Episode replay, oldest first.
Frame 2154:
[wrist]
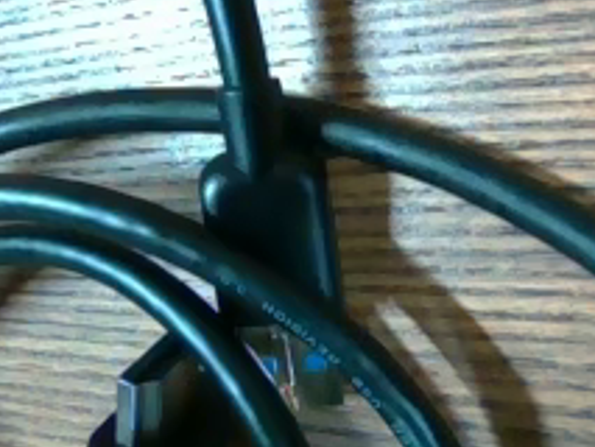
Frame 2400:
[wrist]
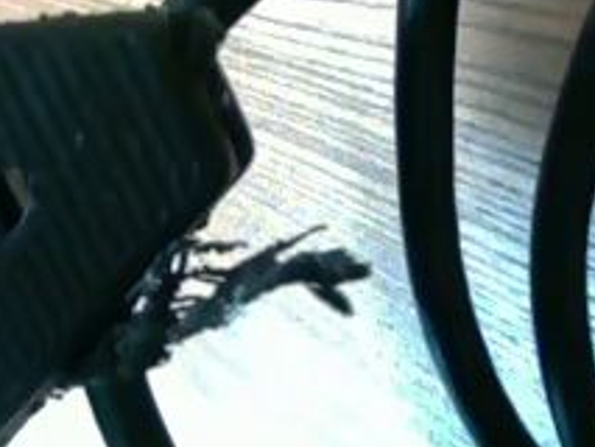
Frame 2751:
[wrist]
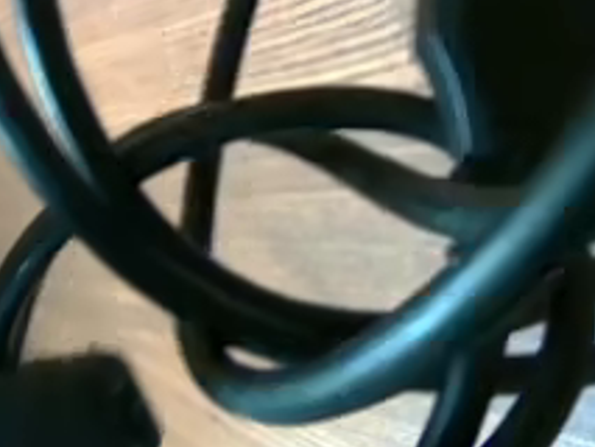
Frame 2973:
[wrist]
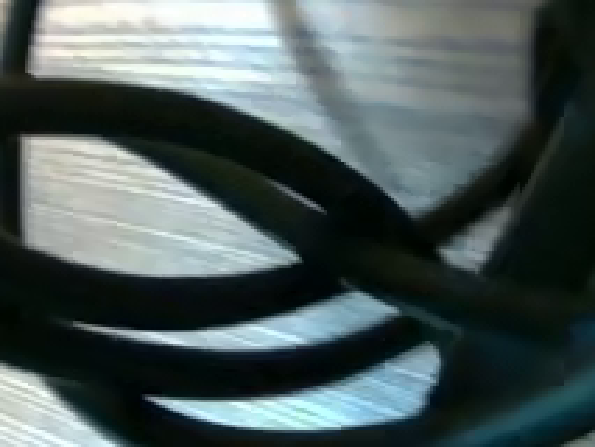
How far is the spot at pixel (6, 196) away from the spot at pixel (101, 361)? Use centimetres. approx. 12.4 centimetres
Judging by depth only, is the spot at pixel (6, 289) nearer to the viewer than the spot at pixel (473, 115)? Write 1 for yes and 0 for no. 1
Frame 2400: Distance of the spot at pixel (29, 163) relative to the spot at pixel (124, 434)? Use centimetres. approx. 2.6 centimetres
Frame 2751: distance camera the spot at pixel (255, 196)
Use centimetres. approx. 28.6 centimetres
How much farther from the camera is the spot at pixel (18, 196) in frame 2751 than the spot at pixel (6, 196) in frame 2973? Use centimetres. 32.7 centimetres
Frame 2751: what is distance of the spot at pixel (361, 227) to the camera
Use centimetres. approx. 24.6 centimetres
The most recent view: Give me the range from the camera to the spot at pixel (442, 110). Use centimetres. approx. 13.9 centimetres
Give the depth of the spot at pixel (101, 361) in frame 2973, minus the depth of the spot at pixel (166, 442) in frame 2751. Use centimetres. -43.9 centimetres
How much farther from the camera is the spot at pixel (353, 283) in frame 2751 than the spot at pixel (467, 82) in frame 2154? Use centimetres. 16.0 centimetres
